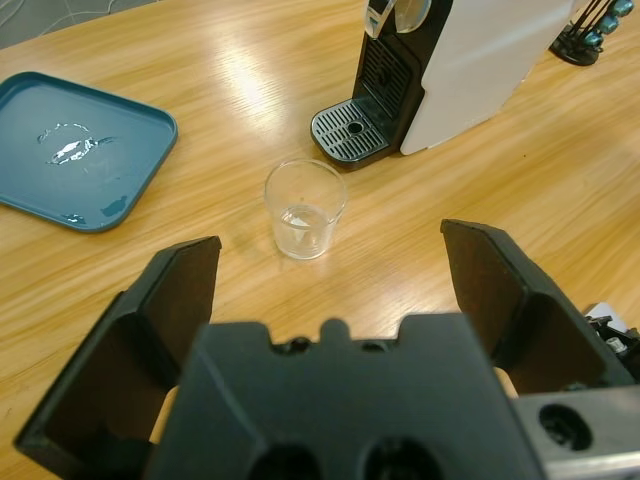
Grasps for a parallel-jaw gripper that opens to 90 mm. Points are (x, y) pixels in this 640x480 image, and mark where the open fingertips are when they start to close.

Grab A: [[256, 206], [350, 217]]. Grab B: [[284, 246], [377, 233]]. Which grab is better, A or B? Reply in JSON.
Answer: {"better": "A", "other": "slips"}

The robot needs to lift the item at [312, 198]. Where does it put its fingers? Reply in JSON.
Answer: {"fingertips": [[257, 201], [351, 211]]}

